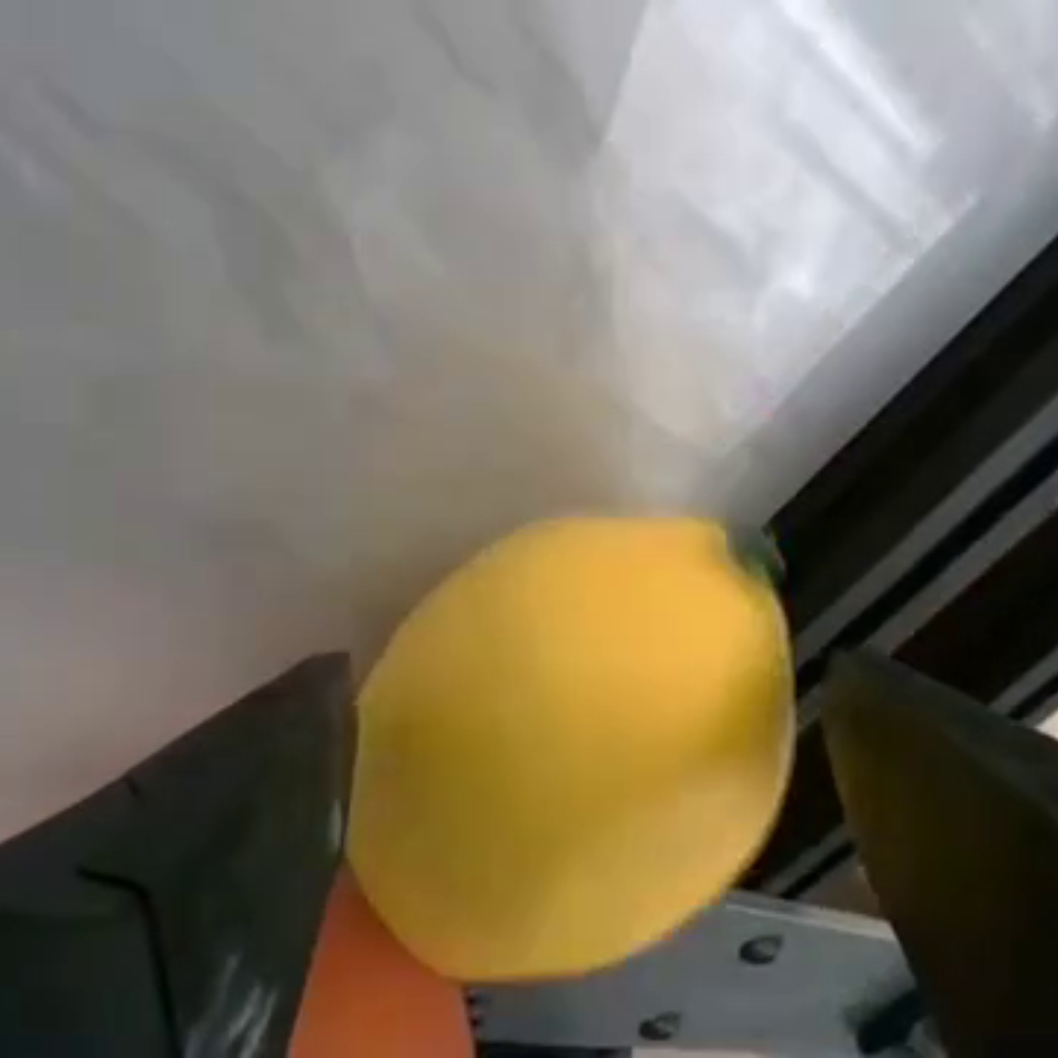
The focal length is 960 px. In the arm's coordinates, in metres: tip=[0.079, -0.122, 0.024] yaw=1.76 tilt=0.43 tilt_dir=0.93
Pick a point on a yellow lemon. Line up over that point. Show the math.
Yellow lemon: at (571, 762)
Going straight down, the gripper lands at: (583, 695)
Error right in the picture ≈ -0.003 m
Error up in the picture ≈ -0.005 m
Picture right, in the arm's axes = (cos(yaw), sin(yaw)) = (cos(1.76), sin(1.76)) = (-0.188, 0.982)
Picture up, in the arm's axes = (-sin(yaw), cos(yaw)) = (-0.982, -0.188)
Move = error right × picture right + error up × picture up = -0.003 × (-0.188, 0.982) + (-0.005) × (-0.982, -0.188) = (0.005, -0.002) m
Target = tip + move = (0.079, -0.122) + (0.005, -0.002) = (0.084, -0.124) m
Distance to move = √(0.005² + (-0.002)²) = 0.005 m
Lined up before moving (within 0.02 m)? 0.005 < 0.02, so yes
